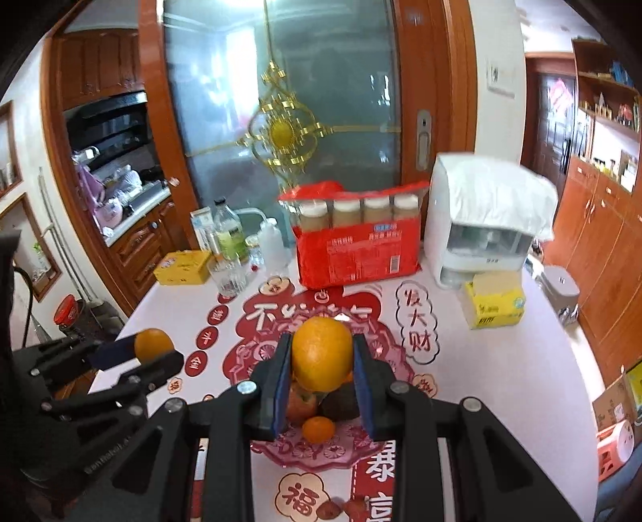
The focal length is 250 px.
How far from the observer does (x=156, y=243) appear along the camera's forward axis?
4.669ft

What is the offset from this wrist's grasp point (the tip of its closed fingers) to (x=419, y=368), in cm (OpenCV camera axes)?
(17.4, 12.9, 26.5)

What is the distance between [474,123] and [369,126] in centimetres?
26.6

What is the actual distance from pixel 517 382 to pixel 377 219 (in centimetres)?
44.4

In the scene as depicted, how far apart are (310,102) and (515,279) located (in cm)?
61.9

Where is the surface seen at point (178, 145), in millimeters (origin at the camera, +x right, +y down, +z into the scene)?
(-413, -376, 543)

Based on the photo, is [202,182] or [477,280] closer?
[477,280]

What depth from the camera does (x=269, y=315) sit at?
0.526 meters

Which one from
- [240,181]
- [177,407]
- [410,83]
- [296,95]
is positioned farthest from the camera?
[240,181]

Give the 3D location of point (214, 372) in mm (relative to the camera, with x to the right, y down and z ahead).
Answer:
(-209, 187, 420)

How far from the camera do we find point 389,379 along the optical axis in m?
0.081

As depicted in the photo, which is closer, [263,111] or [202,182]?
[263,111]

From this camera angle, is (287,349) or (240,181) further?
(240,181)

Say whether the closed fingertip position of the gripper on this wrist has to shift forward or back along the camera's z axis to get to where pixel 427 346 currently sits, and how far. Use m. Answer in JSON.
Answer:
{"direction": "forward", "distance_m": 0.298}

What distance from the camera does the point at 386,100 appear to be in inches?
18.08

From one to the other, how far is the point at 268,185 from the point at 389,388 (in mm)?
662

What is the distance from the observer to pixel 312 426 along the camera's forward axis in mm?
288

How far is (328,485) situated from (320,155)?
684 millimetres

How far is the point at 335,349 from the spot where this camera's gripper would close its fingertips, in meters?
0.028

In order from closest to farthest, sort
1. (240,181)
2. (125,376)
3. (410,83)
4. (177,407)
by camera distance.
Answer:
(177,407) → (125,376) → (410,83) → (240,181)

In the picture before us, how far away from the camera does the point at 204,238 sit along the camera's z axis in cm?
69.8

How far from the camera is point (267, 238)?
1.929ft

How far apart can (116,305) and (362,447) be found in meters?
1.535

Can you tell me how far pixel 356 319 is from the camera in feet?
1.361

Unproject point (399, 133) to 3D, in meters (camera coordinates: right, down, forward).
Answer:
(0.189, -0.350, 0.505)

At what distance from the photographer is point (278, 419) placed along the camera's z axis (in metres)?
0.068

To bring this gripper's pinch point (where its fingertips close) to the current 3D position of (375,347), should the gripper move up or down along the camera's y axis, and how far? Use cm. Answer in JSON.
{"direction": "down", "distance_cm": 8.2}
